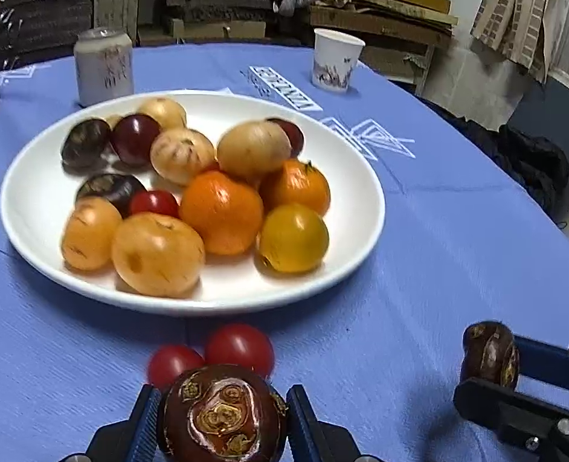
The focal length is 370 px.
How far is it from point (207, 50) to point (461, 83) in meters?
1.421

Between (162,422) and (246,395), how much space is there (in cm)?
2.7

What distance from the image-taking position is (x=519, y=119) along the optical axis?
119.5 centimetres

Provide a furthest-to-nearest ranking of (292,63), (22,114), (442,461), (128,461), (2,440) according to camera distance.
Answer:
(292,63), (22,114), (442,461), (2,440), (128,461)

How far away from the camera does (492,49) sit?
132.4 cm

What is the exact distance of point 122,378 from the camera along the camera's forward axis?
15.0cm

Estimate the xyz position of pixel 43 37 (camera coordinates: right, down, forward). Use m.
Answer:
(-0.811, -0.759, 1.009)

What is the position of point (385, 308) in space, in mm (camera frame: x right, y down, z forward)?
(62, 45, 218)

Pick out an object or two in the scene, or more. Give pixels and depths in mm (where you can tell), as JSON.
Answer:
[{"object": "can", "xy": [105, 65], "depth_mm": 336}, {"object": "white plate", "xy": [41, 204], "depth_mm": 210}, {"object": "paper cup", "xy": [336, 59], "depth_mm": 484}, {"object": "dark brown water chestnut", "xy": [223, 427]}]

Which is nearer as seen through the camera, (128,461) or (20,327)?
(128,461)

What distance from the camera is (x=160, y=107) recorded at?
281 millimetres

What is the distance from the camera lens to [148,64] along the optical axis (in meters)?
0.501

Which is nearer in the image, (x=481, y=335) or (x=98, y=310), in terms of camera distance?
(x=481, y=335)

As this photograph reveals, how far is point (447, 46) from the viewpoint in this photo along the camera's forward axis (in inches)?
58.22

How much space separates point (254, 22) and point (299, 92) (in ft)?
3.355

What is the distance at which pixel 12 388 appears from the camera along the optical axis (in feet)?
0.427

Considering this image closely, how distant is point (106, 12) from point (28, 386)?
138.8cm

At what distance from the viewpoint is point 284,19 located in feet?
4.333
